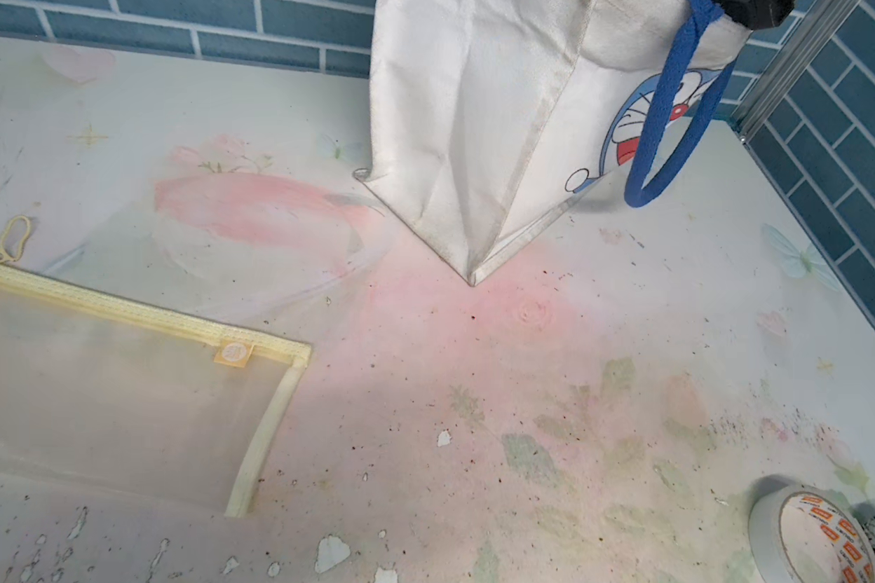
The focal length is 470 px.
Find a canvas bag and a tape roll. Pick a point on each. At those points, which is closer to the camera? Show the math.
Canvas bag: pixel (531, 22), depth: about 28.1 cm
Tape roll: pixel (798, 521), depth: about 38.3 cm
Comparison: 28.1 < 38.3
Answer: canvas bag
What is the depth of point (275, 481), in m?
0.294
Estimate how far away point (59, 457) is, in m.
0.269
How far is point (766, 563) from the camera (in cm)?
35.3
